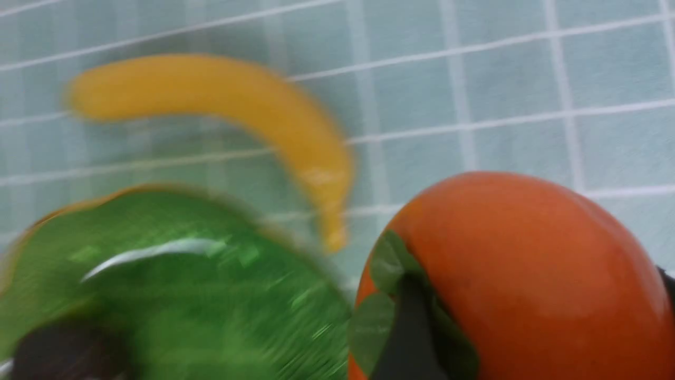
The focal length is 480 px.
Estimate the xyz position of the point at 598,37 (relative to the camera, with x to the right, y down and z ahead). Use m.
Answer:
(0.123, -0.079, 0.237)

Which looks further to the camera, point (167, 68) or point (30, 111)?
point (30, 111)

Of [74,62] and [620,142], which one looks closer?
[620,142]

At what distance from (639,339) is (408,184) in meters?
0.172

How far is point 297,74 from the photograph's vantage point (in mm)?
280

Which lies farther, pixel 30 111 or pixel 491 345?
pixel 30 111

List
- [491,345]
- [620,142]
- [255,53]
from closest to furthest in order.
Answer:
[491,345] < [620,142] < [255,53]

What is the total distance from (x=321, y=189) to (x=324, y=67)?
0.073 meters

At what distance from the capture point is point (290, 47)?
28.2 centimetres

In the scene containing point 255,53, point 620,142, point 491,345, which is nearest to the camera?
point 491,345

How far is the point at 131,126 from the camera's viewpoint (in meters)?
0.310

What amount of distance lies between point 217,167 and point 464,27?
0.533 feet

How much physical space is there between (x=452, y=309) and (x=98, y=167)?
28.7 cm

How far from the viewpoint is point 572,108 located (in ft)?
0.784

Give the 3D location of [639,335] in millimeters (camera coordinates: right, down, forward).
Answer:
(56, 26, 92)

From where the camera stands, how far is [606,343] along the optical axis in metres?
0.091

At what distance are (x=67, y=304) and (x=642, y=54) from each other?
12.26 inches

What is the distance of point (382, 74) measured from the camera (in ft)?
0.874

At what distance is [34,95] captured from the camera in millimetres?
335

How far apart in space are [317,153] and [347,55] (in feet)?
0.201

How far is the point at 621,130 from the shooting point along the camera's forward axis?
0.763 feet

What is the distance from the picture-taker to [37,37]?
1.105 ft

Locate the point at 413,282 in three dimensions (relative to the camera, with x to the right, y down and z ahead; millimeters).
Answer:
(15, 19, 107)
